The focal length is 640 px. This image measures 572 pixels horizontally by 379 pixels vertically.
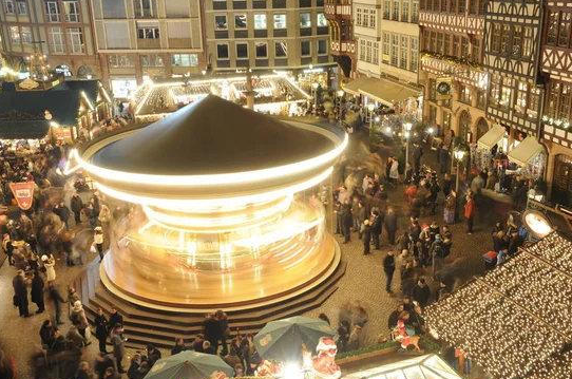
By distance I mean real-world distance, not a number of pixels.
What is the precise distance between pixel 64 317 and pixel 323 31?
3812 cm

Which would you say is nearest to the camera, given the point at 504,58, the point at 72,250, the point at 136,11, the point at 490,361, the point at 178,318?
the point at 490,361

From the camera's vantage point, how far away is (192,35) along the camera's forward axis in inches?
1920

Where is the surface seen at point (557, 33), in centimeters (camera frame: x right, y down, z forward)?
(899, -516, 2106)

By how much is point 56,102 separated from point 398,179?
16910 millimetres

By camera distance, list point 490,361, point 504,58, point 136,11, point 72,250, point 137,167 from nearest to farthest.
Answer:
point 490,361
point 137,167
point 72,250
point 504,58
point 136,11

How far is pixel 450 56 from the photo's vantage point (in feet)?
97.5

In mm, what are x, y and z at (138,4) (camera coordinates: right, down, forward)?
(-10986, -13787, 48072)

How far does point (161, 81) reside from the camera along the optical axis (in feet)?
113

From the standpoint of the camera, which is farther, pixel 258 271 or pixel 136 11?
pixel 136 11

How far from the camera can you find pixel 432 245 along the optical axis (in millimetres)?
17326

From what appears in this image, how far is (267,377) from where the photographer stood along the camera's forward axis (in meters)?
7.49

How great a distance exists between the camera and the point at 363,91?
120 feet

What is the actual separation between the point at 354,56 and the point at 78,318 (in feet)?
102

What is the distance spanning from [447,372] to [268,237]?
767 cm

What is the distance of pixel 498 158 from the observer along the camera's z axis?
25.3 m

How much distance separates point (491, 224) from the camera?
20.4 metres

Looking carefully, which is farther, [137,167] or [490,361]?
[137,167]

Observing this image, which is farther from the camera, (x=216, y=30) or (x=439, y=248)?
(x=216, y=30)

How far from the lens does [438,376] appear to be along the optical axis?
723 centimetres

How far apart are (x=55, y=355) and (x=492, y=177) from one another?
49.9 ft

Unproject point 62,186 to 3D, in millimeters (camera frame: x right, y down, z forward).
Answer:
(-8750, -126, 25397)

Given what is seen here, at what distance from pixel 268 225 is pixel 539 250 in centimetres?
929
